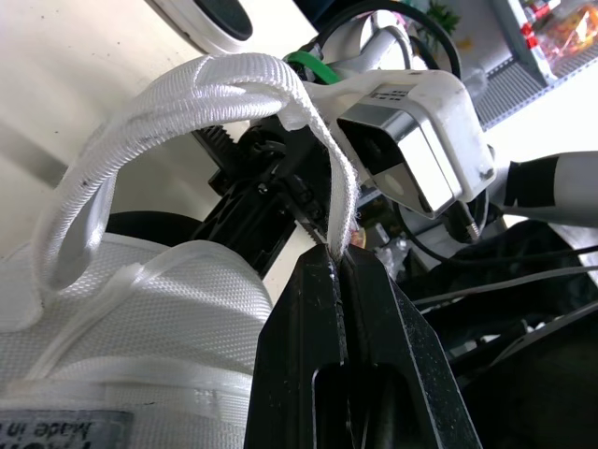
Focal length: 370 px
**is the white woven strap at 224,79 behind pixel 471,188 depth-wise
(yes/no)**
no

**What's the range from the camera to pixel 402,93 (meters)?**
0.118 m

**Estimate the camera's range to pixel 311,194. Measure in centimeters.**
14.6 cm

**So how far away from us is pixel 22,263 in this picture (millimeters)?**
94 mm

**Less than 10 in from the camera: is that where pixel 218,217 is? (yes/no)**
yes

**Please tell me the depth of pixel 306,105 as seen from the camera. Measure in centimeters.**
8.3 cm

